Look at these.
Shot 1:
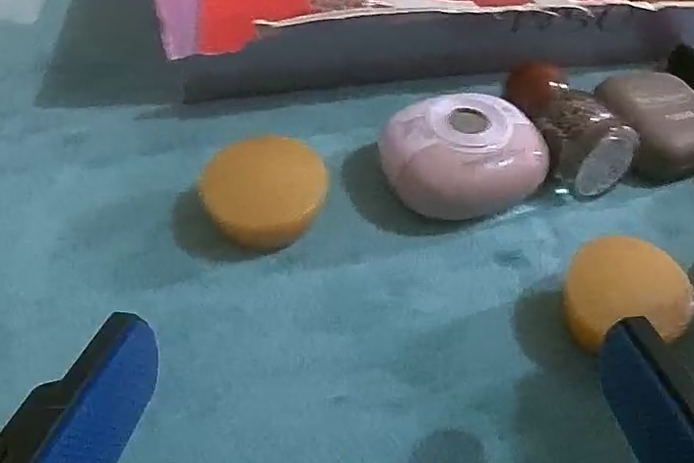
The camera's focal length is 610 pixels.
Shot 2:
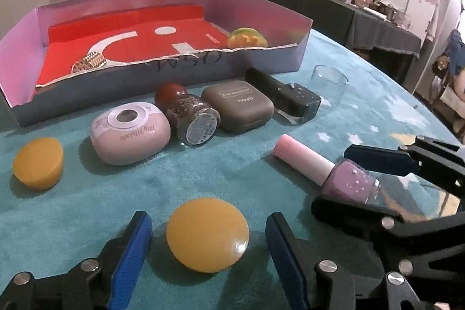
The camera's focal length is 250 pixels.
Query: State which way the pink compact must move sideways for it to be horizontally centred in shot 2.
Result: right
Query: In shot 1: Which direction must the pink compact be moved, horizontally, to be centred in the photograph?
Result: left
